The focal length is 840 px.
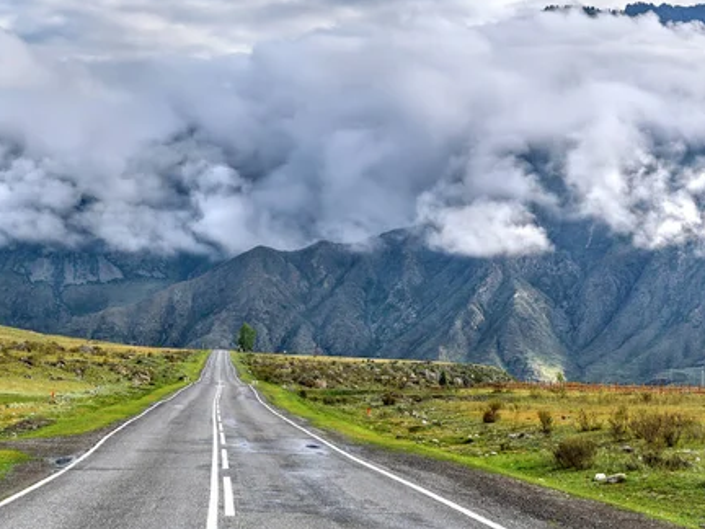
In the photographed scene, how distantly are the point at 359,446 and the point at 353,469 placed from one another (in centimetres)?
837

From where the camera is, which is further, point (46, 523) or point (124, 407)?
point (124, 407)

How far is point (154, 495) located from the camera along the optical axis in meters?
18.4

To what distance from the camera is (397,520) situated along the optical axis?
630 inches

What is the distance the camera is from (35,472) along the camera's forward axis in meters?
22.6

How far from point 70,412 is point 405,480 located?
33579 millimetres

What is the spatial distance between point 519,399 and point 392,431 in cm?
2845

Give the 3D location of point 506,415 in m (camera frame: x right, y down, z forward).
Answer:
(9.13, 8.98, 50.43)

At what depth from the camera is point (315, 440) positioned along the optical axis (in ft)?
115

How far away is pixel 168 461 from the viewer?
25.6 meters

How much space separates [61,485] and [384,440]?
19217mm

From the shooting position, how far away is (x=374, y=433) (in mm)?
41912

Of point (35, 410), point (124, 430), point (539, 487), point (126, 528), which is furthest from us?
point (35, 410)

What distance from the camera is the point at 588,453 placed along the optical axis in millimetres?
26927

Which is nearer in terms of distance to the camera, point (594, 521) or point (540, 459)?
point (594, 521)

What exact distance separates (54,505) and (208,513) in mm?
3441

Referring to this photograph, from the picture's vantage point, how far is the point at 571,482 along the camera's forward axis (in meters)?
24.4

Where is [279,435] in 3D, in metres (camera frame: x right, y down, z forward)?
(-3.23, 7.58, 37.21)

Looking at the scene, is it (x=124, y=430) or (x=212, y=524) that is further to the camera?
(x=124, y=430)

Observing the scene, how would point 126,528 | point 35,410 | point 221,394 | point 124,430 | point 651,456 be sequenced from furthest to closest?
1. point 221,394
2. point 35,410
3. point 124,430
4. point 651,456
5. point 126,528

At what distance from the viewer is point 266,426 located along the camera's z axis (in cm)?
4191

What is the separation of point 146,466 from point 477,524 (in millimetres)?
11889

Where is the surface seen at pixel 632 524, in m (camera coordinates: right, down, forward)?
(5.43, 5.07, 16.60)
